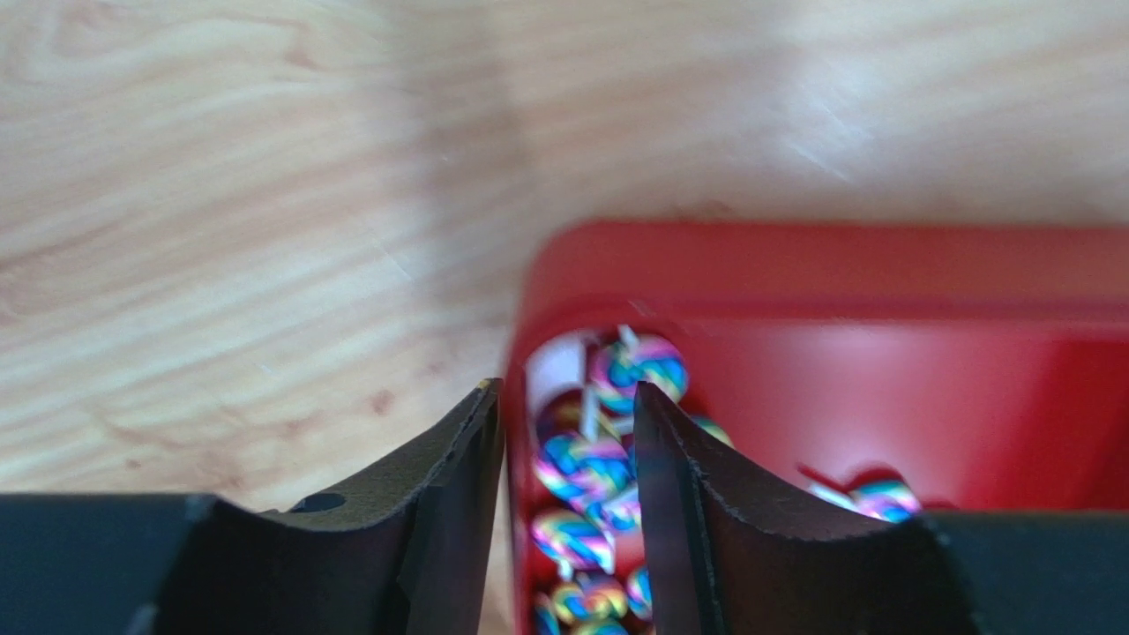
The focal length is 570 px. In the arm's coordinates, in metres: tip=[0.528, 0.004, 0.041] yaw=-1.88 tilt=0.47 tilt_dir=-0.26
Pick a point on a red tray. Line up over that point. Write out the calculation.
Red tray: pixel (911, 349)
Spot straight below the gripper: (571, 369)
Error right in the image ≈ 0.101 m
Error up in the image ≈ 0.002 m
Image right, in the arm's axes = (cos(yaw), sin(yaw)) = (cos(-1.88), sin(-1.88)) = (-0.304, -0.953)
Image up, in the arm's axes = (-sin(yaw), cos(yaw)) = (0.953, -0.304)
Move = error right * image right + error up * image up = 0.101 * (-0.304, -0.953) + 0.002 * (0.953, -0.304) = (-0.029, -0.097) m
Target = tip + move = (0.528, 0.004) + (-0.029, -0.097) = (0.499, -0.093) m
Length of the move = sqrt((-0.029)^2 + (-0.097)^2) = 0.101 m
Lined up already (within 0.02 m)? 0.101 >= 0.02, so no
